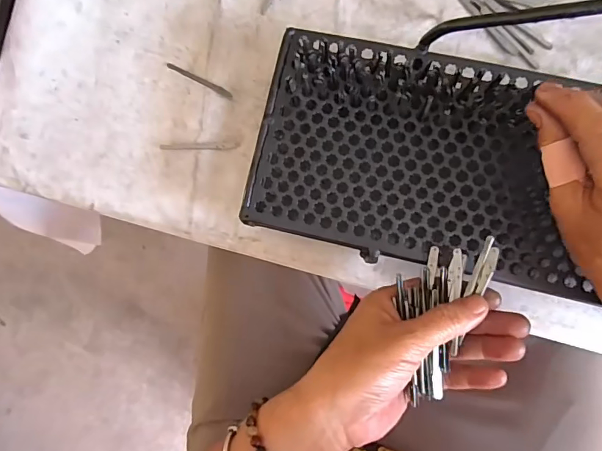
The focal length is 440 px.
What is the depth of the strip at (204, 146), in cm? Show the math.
Edge pixels: (159, 147), (239, 146)
Actual size ≈ 6.9 cm
Size in the image = √((239 − 159)² + (147 − 146)²) = 80 px
Distance = focal length × actual size ÷ size in the image = 440 × 6.9 ÷ 80 = 38.0 cm
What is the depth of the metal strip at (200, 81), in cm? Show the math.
Edge pixels: (167, 62), (232, 97)
Actual size ≈ 6.4 cm
Size in the image = √((232 − 167)² + (97 − 62)²) = 74 px
Distance = focal length × actual size ÷ size in the image = 440 × 6.4 ÷ 74 = 38.1 cm
